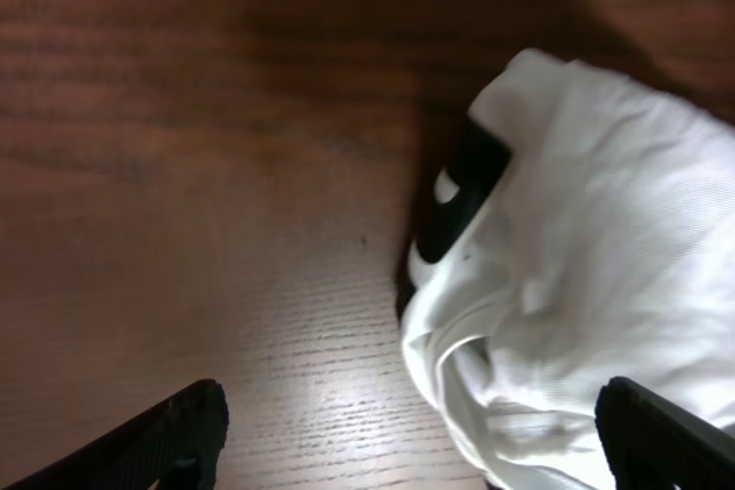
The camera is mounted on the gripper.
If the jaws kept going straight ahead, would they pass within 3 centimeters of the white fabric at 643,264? No.
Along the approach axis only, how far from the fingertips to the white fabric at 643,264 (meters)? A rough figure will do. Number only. 0.03
